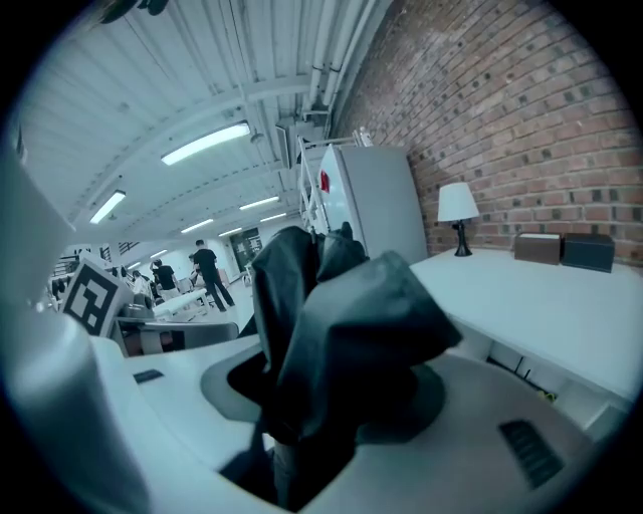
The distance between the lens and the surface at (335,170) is 0.83 meters.
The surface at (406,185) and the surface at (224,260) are 4.81 meters apart.
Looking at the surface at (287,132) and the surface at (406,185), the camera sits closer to the surface at (406,185).
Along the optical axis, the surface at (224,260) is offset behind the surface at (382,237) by 3.22 meters.
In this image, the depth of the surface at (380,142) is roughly 1.15 meters.
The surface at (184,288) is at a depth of 3.63 meters.
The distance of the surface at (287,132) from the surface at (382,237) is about 2.10 meters.
